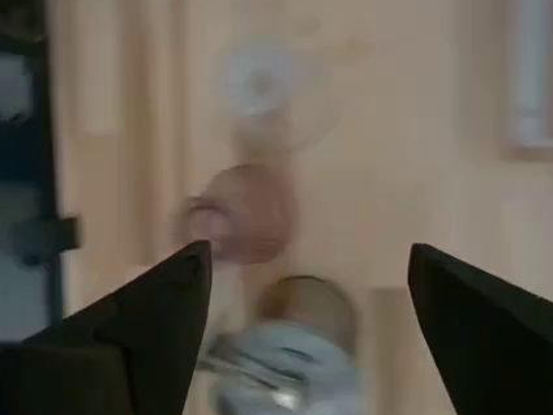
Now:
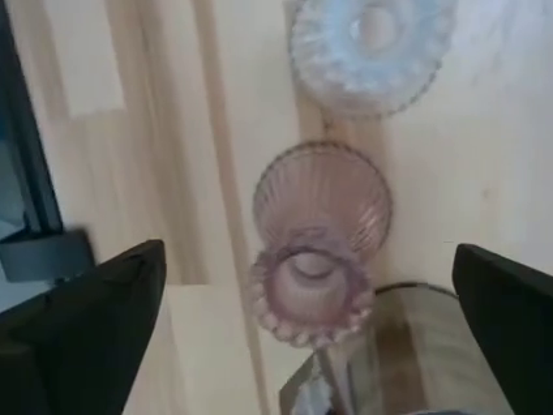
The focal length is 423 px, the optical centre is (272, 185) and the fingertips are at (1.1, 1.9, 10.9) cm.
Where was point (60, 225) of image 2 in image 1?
[62, 212]
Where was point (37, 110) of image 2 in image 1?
[61, 127]
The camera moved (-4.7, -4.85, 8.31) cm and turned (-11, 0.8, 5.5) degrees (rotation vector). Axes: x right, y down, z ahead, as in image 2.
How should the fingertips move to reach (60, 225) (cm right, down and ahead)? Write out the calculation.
Same point in image 1: (62, 212)
Lens distortion: small
With the camera's turn undone = (62, 212) rotated by (11, -0.8, -5.5) degrees = (54, 151)
Disparity in y = 151 - 225 = -74 px
Pixels from centre = 151 - 185 = -34 px
Depth = (focal length * move down - pixels from centre * move ahead) / disparity = (423 * (-4.85) - (-34) * 8.31) / (-74) = (-2051.55 - (-282.54)) / (-74) = -1769.01 / (-74) = 23.9 cm
Right of the camera = (x - centre x) * depth / focal length = (60 - 272) * 23.9 / 423 = -12.0 cm
Down from the camera = (y - centre y) * depth / focal length = (225 - 185) * 23.9 / 423 = 2.3 cm
Offset = (right, down, depth) - fingertips = (-12.0, 2.3, 23.9) - (1.1, 1.9, 10.9) = (-13.1, 0.4, 13.0) cm
Is that point where the fingertips would close? no
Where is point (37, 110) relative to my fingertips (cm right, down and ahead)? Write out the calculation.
Same point in image 1: (61, 127)
Lens distortion: small
With the camera's turn undone = (61, 127) rotated by (11, -0.8, -5.5) degrees = (36, 63)
Disparity in y = 63 - 110 = -47 px
Pixels from centre = 63 - 185 = -122 px
Depth = (focal length * move down - pixels from centre * move ahead) / disparity = (423 * (-4.85) - (-122) * 8.31) / (-47) = (-2051.55 - (-1013.82)) / (-47) = -1037.73 / (-47) = 22.1 cm
Right of the camera = (x - centre x) * depth / focal length = (37 - 272) * 22.1 / 423 = -12.3 cm
Down from the camera = (y - centre y) * depth / focal length = (110 - 185) * 22.1 / 423 = -3.9 cm
Offset = (right, down, depth) - fingertips = (-12.3, -3.9, 22.1) - (1.1, 1.9, 10.9) = (-13.4, -5.8, 11.2) cm
Is that point where the fingertips would close? no
